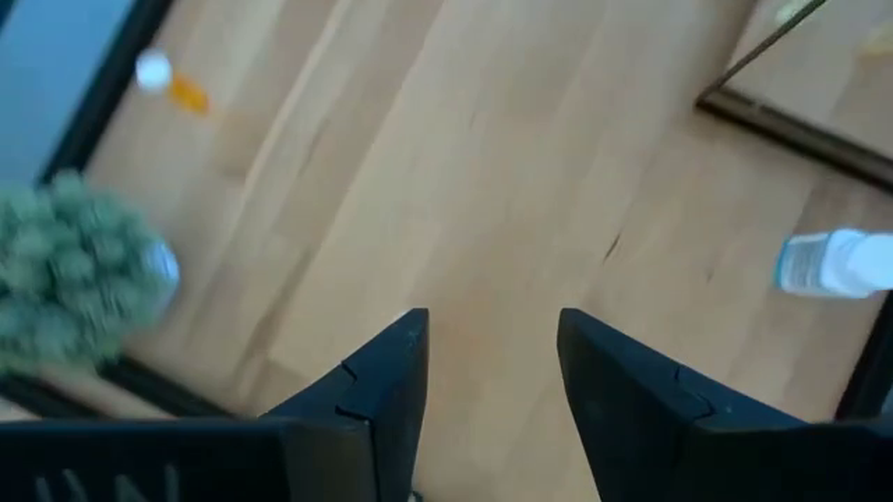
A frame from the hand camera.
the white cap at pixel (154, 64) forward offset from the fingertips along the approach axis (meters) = 0.323
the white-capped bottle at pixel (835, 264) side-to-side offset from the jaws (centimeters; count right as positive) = 26.7
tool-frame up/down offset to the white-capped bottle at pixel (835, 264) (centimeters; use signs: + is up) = -6.1
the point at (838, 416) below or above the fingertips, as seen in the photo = below
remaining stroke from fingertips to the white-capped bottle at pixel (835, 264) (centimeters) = 20.5
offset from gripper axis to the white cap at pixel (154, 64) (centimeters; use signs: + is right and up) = [-26.9, 7.8]
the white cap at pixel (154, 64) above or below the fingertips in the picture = above
